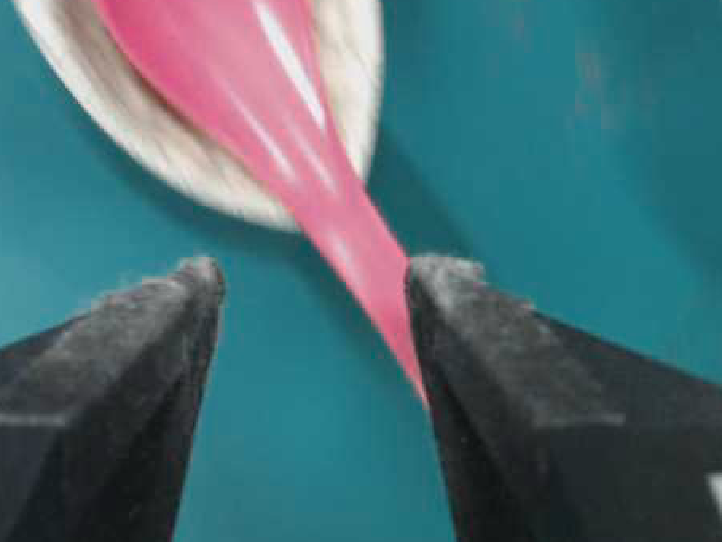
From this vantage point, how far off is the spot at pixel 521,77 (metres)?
0.24

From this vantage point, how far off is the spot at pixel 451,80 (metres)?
0.24

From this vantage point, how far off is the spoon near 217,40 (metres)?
0.18

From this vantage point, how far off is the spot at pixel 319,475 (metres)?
0.25

